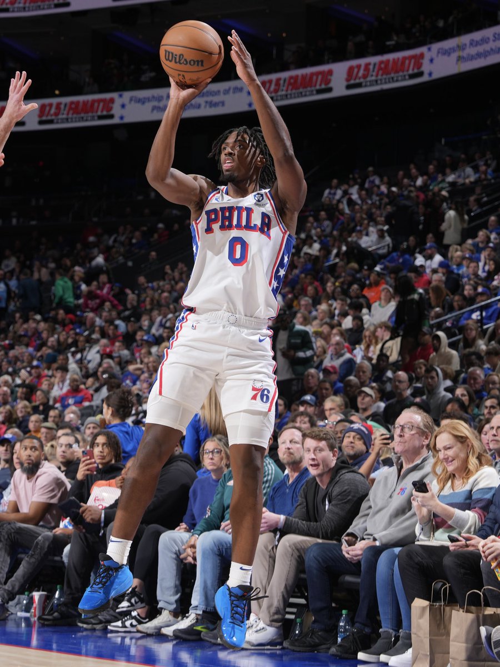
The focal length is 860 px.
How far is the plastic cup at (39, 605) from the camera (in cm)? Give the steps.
Opposite edges: (40, 591), (36, 620)
Real size: about 25.5 cm
Size in pixels = sqrt((40 - 36)^2 + (620 - 591)^2) = 29 px
Distance = focal length * real size / size in pixels = 860 * 25.5 / 29 = 756.2 cm
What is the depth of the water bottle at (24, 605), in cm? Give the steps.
Opposite edges: (29, 592), (20, 617)
Real size: about 23.9 cm
Size in pixels = sqrt((29 - 20)^2 + (617 - 592)^2) = 27 px
Distance = focal length * real size / size in pixels = 860 * 23.9 / 27 = 761.3 cm
